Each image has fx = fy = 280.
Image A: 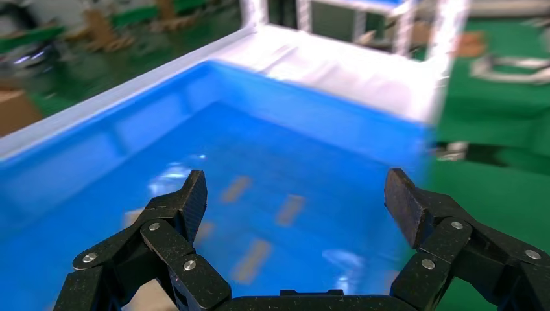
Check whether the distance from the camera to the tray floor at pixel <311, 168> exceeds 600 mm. No.
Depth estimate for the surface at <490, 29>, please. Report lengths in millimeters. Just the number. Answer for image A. 1559
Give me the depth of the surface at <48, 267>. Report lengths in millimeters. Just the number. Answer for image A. 273
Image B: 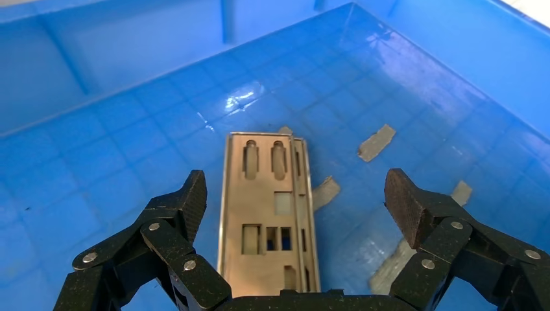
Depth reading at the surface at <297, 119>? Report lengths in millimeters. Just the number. 248
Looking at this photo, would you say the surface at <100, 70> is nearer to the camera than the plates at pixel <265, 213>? No.
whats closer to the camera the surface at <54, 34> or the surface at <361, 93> surface at <54, 34>
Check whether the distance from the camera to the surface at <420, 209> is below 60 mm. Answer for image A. No.
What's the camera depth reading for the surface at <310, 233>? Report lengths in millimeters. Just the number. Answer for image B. 179
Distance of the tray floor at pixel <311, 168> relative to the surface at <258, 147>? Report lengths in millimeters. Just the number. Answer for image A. 84
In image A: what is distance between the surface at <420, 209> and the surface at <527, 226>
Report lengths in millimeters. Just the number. 671
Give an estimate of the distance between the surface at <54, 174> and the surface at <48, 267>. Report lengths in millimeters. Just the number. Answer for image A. 104
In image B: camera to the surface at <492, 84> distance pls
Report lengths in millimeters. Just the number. 282
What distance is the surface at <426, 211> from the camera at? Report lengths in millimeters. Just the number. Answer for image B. 119
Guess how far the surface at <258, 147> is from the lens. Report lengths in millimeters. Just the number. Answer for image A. 400
